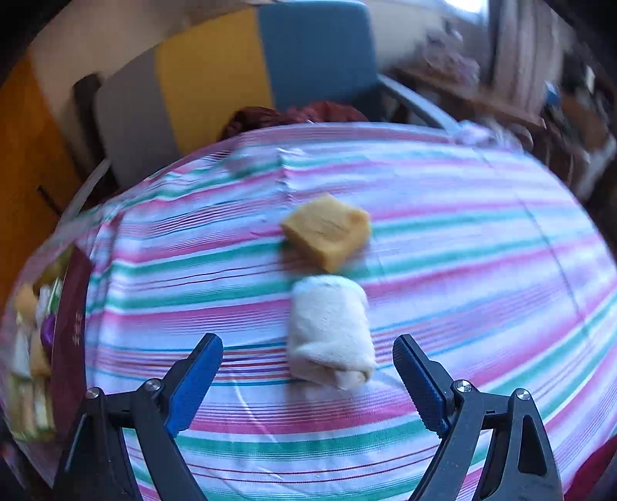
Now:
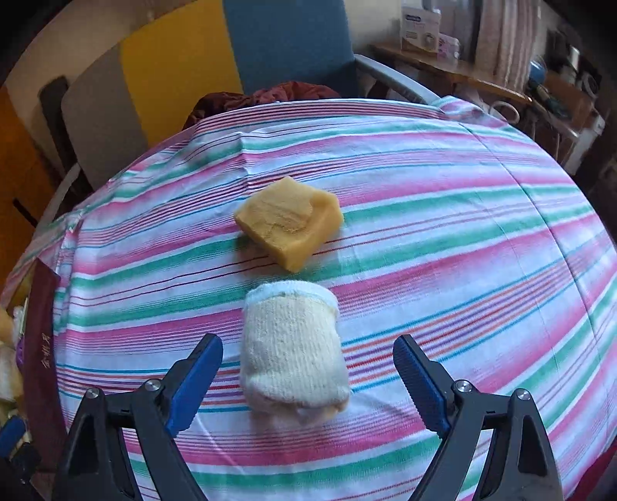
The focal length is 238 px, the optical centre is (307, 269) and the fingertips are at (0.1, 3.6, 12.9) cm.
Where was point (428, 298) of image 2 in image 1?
[438, 300]
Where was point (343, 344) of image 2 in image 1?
[369, 330]
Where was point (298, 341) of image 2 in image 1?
[339, 319]
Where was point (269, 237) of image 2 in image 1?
[313, 242]
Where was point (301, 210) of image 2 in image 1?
[340, 222]
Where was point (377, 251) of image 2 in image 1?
[397, 259]
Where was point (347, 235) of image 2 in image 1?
[373, 245]
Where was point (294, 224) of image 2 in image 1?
[333, 233]
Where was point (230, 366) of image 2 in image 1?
[273, 346]
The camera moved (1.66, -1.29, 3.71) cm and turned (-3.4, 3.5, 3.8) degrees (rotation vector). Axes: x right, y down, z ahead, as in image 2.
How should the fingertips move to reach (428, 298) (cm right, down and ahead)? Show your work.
Same point in image 1: (438, 300)
Lens distortion: significant, but it mostly cancels in the depth
With the camera's turn undone = (438, 300) rotated by (3.4, -3.5, -3.8) degrees = (420, 277)
Disparity in y = 277 − 298 = -21 px
Pixels from centre = 277 − 269 = 8 px
Depth = (focal length × move down − pixels from centre × move ahead) ÷ disparity = (238 × (-1.29) − 8 × 3.71) ÷ (-21) = (-307.02 − 29.68) ÷ (-21) = -336.7 ÷ (-21) = 16.0 cm
Right of the camera ≈ 9.0 cm
Down from the camera ≈ 2.2 cm
From the fingertips = (right, down, depth) − fingertips = (9.0, 2.2, 16.0) − (0.1, 3.6, 12.9) = (8.9, -1.4, 3.1) cm
Between the fingers? no
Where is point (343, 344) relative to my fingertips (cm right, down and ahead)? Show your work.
Same point in image 1: (369, 330)
Lens distortion: small
With the camera's turn undone = (369, 330) rotated by (3.4, -3.5, -3.8) degrees = (356, 311)
Disparity in y = 311 − 344 = -33 px
Pixels from centre = 311 − 269 = 42 px
Depth = (focal length × move down − pixels from centre × move ahead) ÷ disparity = (238 × (-1.29) − 42 × 3.71) ÷ (-33) = (-307.02 − 155.82) ÷ (-33) = -462.84 ÷ (-33) = 14.0 cm
Right of the camera ≈ 2.2 cm
Down from the camera ≈ 4.6 cm
From the fingertips = (right, down, depth) − fingertips = (2.2, 4.6, 14.0) − (0.1, 3.6, 12.9) = (2.1, 1.0, 1.1) cm
Between the fingers? maybe
